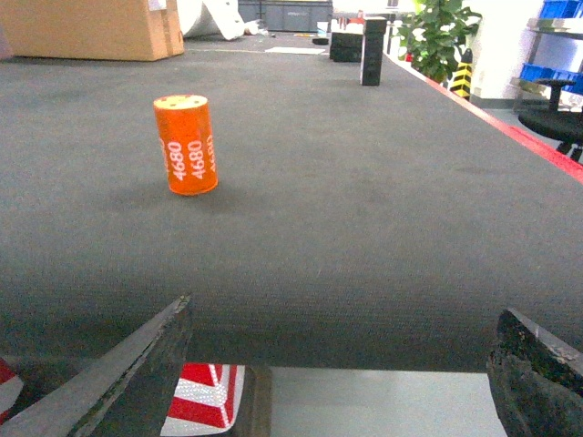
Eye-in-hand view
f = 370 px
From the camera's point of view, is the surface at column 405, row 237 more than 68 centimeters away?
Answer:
No
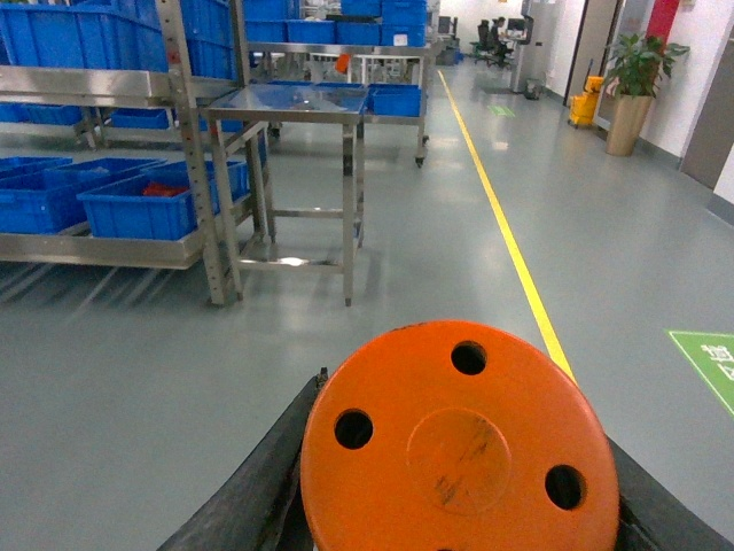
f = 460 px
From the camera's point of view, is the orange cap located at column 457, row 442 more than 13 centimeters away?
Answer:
No
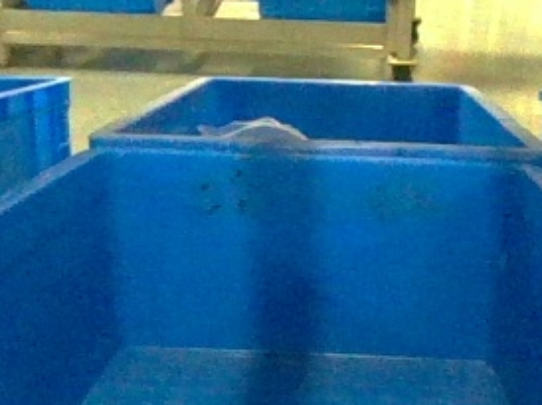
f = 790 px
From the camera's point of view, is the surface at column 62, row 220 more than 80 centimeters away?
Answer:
No
